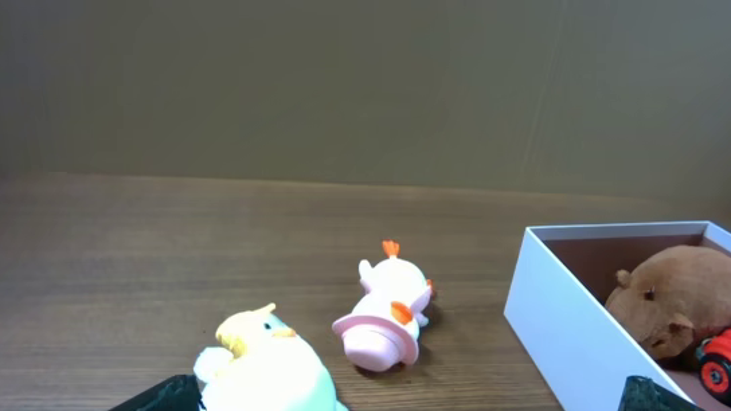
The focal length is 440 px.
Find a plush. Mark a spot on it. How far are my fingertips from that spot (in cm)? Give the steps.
Where the fingertips would meet: at (408, 397), depth: about 9.5 cm
Plush: at (681, 300), depth: about 32.0 cm
Ahead = object depth - fingertip depth = 32.0 - 9.5 = 22.5 cm
Right of the fingertips: about 20.0 cm
Down from the fingertips: about 0.8 cm
Straight-line distance = sqrt(ahead^2 + right^2 + down^2) = sqrt(22.5^2 + 20.0^2 + 0.8^2) = 30.1 cm
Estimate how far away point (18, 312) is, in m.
0.342
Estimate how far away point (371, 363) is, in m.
0.309
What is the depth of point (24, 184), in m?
0.529
